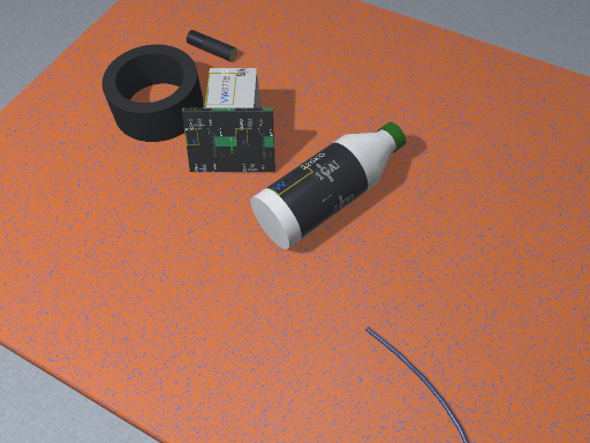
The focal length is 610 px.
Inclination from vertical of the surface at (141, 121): 0°
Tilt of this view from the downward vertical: 32°
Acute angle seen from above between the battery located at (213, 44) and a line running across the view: 31°
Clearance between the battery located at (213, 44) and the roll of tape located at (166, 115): 4.6 centimetres
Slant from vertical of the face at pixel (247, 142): 23°
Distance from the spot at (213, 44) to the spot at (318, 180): 27.1 centimetres
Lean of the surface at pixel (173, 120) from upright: 0°
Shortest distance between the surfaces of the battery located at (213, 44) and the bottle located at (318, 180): 19.9 centimetres
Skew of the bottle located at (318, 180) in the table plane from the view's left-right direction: 40°
